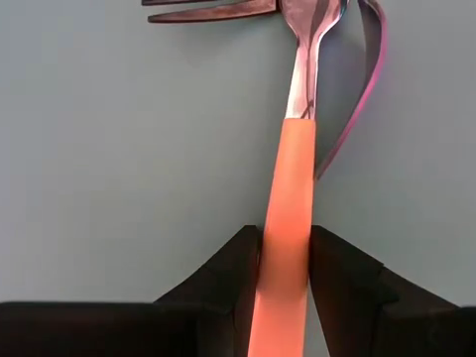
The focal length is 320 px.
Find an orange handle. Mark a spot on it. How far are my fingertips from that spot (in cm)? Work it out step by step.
Where the fingertips would meet: at (280, 237), depth ≈ 11.0 cm
Orange handle: at (278, 332), depth ≈ 9.4 cm
Forward = object depth - fingertip depth = 9.4 - 11.0 = -1.6 cm
Right of the fingertips ≈ -0.2 cm
Down from the fingertips ≈ 2.5 cm
Distance = √(forward² + right² + down²) = √((-1.6)² + (-0.2)² + 2.5²) = 3.0 cm
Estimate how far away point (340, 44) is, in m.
0.101
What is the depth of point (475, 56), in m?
0.099
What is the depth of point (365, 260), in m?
0.078
